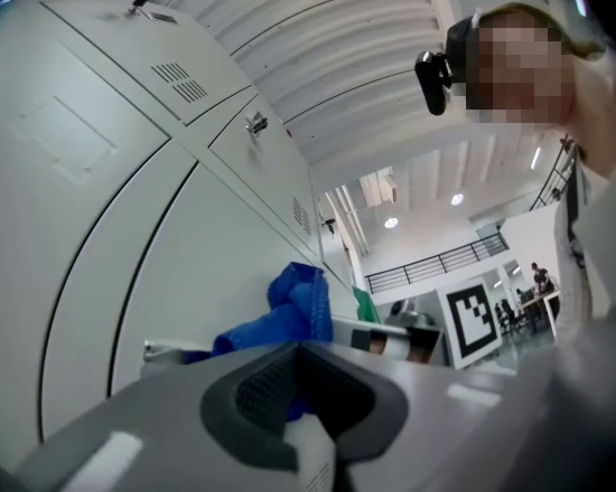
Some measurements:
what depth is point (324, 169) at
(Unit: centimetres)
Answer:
~158.5 cm
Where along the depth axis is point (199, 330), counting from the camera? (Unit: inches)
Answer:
~3.3 in
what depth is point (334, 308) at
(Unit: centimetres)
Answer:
~33.3 cm
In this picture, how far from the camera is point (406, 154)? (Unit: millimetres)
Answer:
~1390 mm
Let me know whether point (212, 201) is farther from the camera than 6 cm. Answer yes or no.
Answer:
yes
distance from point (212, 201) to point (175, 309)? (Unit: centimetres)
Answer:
~9.3 cm
